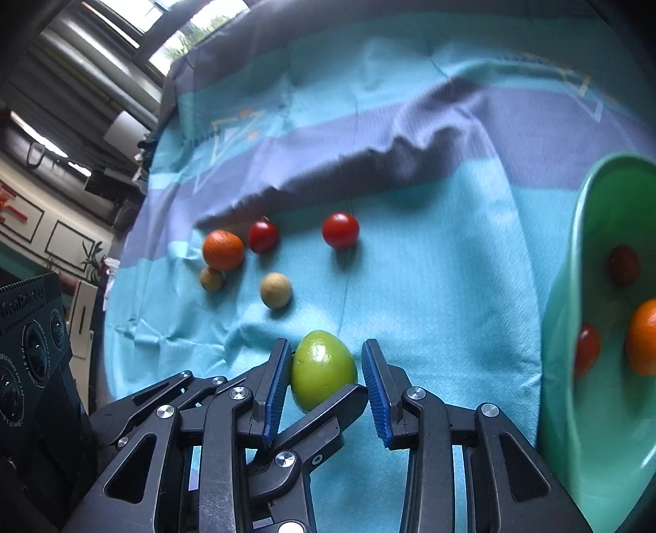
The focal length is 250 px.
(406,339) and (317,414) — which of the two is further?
(406,339)

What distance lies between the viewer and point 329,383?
0.349 ft

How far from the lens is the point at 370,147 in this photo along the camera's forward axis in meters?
0.18

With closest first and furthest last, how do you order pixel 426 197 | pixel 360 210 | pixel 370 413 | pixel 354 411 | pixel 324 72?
pixel 354 411
pixel 370 413
pixel 426 197
pixel 360 210
pixel 324 72

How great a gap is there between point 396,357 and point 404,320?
0.02m

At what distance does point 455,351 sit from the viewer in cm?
13.0

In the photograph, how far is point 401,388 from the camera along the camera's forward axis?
82mm

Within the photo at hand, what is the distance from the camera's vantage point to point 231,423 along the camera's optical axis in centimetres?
6.3

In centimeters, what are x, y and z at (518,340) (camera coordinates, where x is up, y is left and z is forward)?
(-2.7, -8.9, 9.1)

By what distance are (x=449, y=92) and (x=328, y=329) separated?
0.857 ft

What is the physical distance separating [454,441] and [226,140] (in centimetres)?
50.6

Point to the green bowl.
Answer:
(574, 328)

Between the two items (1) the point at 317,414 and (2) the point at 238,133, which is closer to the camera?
(1) the point at 317,414

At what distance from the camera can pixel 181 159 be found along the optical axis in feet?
1.40

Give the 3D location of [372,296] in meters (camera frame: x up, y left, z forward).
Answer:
(-0.010, -0.031, 0.170)

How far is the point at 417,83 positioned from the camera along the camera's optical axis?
0.23 metres

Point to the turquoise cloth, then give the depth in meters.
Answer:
(430, 287), 0.153 meters

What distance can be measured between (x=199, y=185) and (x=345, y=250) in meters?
0.31

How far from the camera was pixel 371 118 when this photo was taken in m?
0.24
